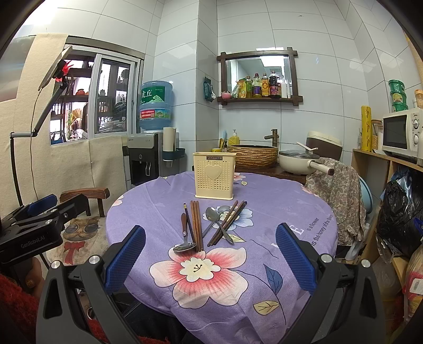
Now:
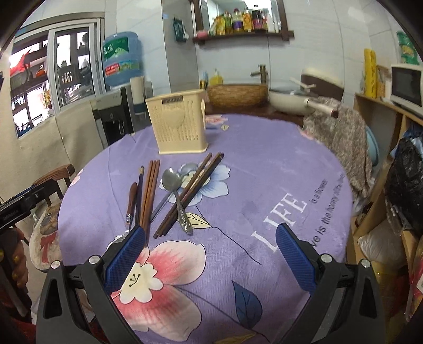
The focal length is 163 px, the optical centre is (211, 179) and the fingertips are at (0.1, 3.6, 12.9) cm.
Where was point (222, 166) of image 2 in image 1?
[246, 209]
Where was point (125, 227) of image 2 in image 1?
[182, 240]
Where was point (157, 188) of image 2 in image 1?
[202, 219]
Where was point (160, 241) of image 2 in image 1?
[212, 248]
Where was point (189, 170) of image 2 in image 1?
[224, 210]
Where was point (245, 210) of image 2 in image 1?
[266, 232]
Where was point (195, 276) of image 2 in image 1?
[241, 263]
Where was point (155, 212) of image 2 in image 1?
[205, 233]
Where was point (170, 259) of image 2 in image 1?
[222, 256]
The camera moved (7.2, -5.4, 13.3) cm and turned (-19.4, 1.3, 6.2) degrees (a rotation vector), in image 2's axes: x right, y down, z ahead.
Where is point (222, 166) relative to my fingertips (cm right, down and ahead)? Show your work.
Same point in image 1: (246, 209)
Lens distortion: too large to triangulate
Depth by eye: about 33.9 cm
Right of the camera = (x - centre x) * depth / focal length = (222 - 211) * 33.9 / 163 = 2.3 cm
Down from the camera = (y - centre y) * depth / focal length = (166 - 179) * 33.9 / 163 = -2.7 cm
Offset = (right, down, depth) - fingertips = (2.3, -2.7, 33.9) - (0.1, 3.6, 12.9) = (2.2, -6.3, 21.0) cm
Would the fingertips close on that exact spot? no
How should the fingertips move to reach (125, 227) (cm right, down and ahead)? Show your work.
Same point in image 1: (182, 240)
Lens distortion: too large to triangulate
Depth by eye: about 21.7 cm
Right of the camera: about -13.2 cm
Down from the camera: about 7.5 cm
Offset = (right, down, depth) - fingertips = (-13.2, 7.5, 21.7) - (0.1, 3.6, 12.9) = (-13.3, 3.9, 8.8) cm
Would the fingertips close on that exact spot? no
